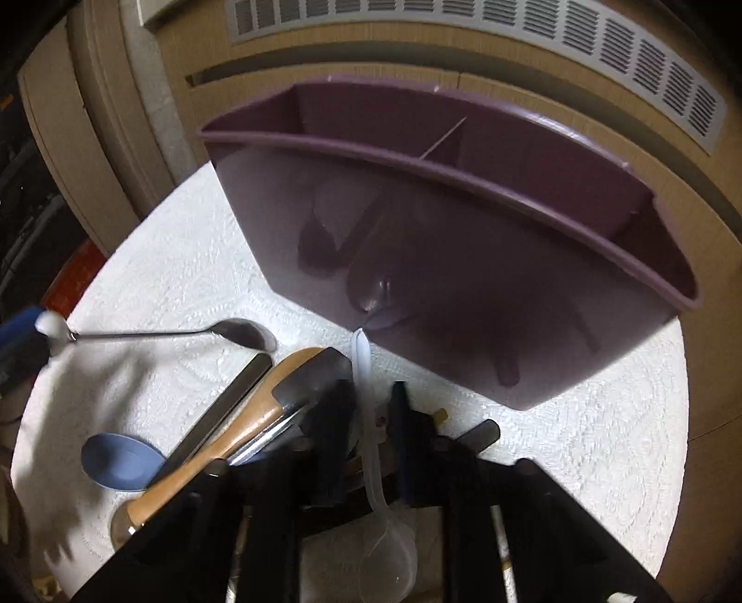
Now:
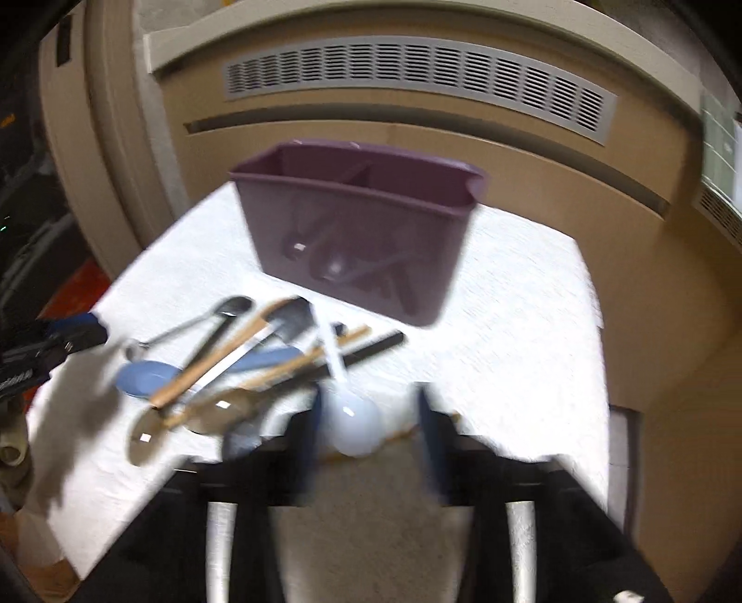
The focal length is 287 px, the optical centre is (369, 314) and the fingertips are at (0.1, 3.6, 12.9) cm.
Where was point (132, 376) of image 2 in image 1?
[103, 453]
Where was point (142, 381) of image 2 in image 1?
[115, 461]
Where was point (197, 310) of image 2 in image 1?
[177, 343]
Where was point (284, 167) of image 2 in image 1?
[305, 117]
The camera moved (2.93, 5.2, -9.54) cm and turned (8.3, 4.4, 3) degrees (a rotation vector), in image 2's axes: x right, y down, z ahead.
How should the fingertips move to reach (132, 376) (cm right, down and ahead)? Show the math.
Same point in image 1: (103, 453)
Lens distortion: too large to triangulate
Estimated depth ≈ 16.3 cm
Right of the camera ≈ -18.6 cm
Down from the camera ≈ 4.9 cm
From the fingertips = (right, down, depth) − fingertips = (-18.6, 4.9, 16.3) − (0.1, 3.6, 12.9) = (-18.7, 1.3, 3.4) cm
Would the fingertips close on that exact spot? no
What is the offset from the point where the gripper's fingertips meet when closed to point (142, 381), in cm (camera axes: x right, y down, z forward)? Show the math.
Same point in image 1: (115, 461)
Lens distortion: too large to triangulate
Estimated depth ≈ 16.5 cm
Right of the camera ≈ -17.6 cm
Down from the camera ≈ 5.2 cm
From the fingertips = (right, down, depth) − fingertips = (-17.6, 5.2, 16.5) − (0.1, 3.6, 12.9) = (-17.7, 1.6, 3.6) cm
Would the fingertips close on that exact spot? no
